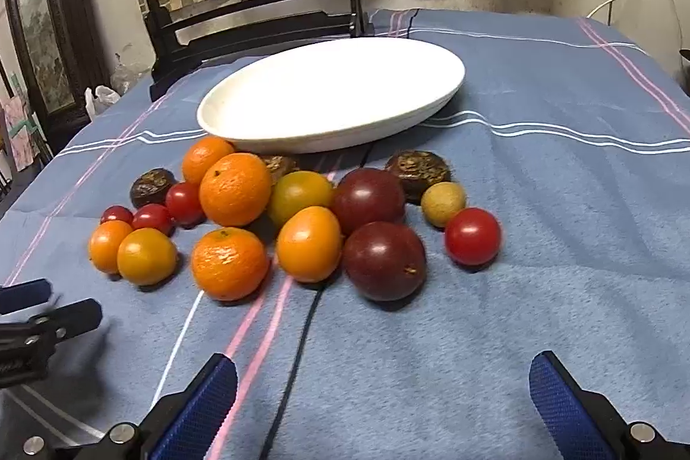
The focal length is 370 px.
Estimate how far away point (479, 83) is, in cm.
34.8
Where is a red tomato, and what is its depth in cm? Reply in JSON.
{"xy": [472, 233], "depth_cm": 17.7}
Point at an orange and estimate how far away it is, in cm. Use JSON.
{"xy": [228, 260], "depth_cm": 17.3}
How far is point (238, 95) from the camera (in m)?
0.35
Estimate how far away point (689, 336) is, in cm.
13.8
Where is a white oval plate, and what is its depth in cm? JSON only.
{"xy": [324, 96], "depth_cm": 34.5}
